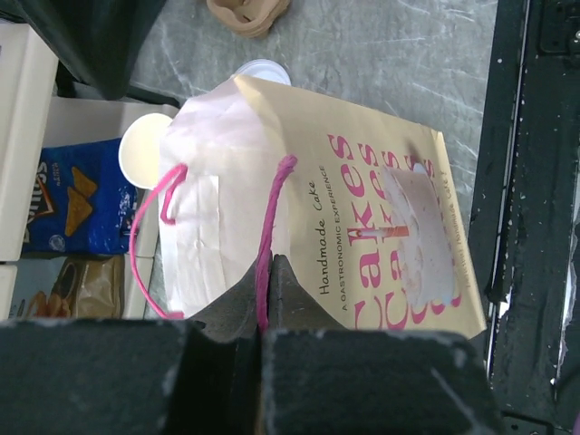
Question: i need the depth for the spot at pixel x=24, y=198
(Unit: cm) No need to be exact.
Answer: Its depth is about 34 cm.

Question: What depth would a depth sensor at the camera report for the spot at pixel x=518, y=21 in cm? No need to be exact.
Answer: It's about 42 cm away.

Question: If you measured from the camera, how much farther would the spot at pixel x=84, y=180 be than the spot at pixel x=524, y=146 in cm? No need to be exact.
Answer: About 11 cm further away.

